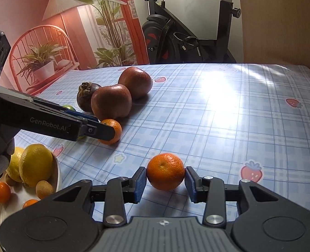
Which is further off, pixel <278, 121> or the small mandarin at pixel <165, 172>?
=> Pixel <278, 121>.
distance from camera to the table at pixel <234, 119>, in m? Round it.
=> 0.22 m.
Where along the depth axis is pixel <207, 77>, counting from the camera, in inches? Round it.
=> 13 in.
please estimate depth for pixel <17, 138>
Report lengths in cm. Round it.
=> 36 cm.
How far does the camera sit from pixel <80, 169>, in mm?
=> 226 mm.
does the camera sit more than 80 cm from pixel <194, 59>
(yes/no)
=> Yes.
